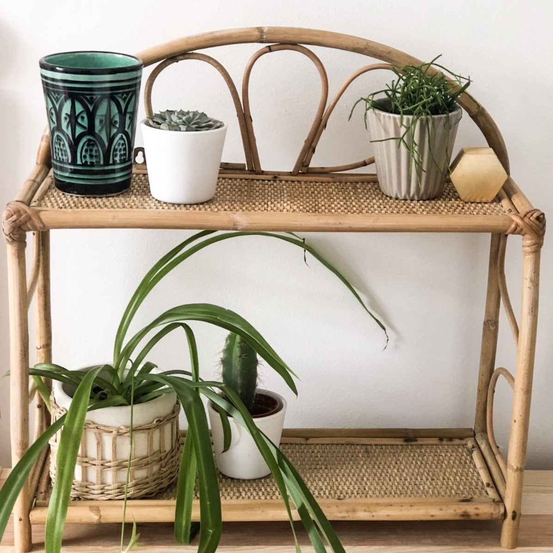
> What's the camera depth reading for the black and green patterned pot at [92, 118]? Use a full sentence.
The black and green patterned pot at [92, 118] appears at a camera distance of 1.07m.
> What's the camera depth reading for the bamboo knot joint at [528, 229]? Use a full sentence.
The bamboo knot joint at [528, 229] appears at a camera distance of 1.07m.
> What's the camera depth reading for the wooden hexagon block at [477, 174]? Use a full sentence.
The wooden hexagon block at [477, 174] appears at a camera distance of 1.12m.
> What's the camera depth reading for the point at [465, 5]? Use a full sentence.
The point at [465, 5] appears at a camera distance of 1.22m.
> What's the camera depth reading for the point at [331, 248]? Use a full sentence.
The point at [331, 248] appears at a camera distance of 1.30m.
